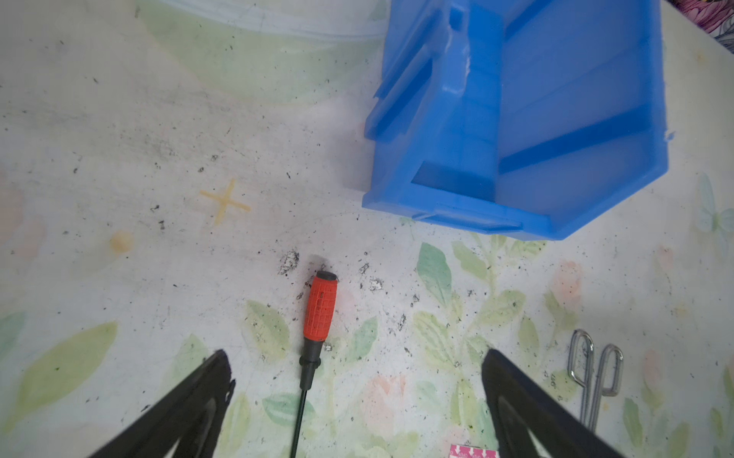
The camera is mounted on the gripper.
Range to the spot at pixel 382,379?
A. 42.3 centimeters
B. 9.4 centimeters
C. 20.0 centimeters
Answer: C
What's the distance from my viewpoint to the spot at pixel 459,424?
A. 51.4 centimeters
B. 33.3 centimeters
C. 79.3 centimeters
D. 21.6 centimeters
Answer: D
What depth would a depth sensor at the camera report for the spot at pixel 546,26?
A. 82.4 centimeters
B. 22.3 centimeters
C. 42.9 centimeters
D. 11.6 centimeters
Answer: B
I want the depth gap: how far behind the spot at pixel 109,231 is the spot at pixel 530,123?
A. 6.7 centimeters
B. 1.0 centimeters
C. 3.5 centimeters
D. 1.9 centimeters
Answer: A
What's the straight distance from the spot at pixel 530,123 over to the spot at pixel 382,379?
A. 14.1 centimeters
B. 23.6 centimeters
C. 8.4 centimeters
D. 39.8 centimeters
Answer: B
Depth reading at the spot at pixel 264,118?
A. 7.9 centimeters
B. 12.3 centimeters
C. 19.1 centimeters
Answer: C
please estimate depth for the spot at pixel 544,103
A. 10.4 centimeters
B. 21.4 centimeters
Answer: B
Let me check the distance from the spot at pixel 109,231 to the spot at pixel 546,26.
A. 61.4 centimeters
B. 36.1 centimeters
C. 21.3 centimeters
Answer: B
